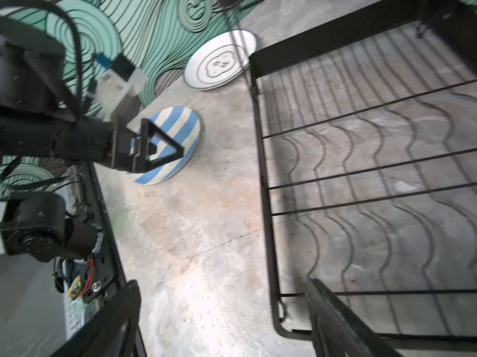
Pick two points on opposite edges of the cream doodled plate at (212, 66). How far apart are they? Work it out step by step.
Physical span ≈ 19.5 cm
Edge pixels: (188, 84), (254, 34)
Span in pixels = √((254 - 188)² + (84 - 34)²) = 83 px
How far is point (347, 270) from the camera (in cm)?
23.1
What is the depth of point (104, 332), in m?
0.07
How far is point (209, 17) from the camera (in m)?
0.58
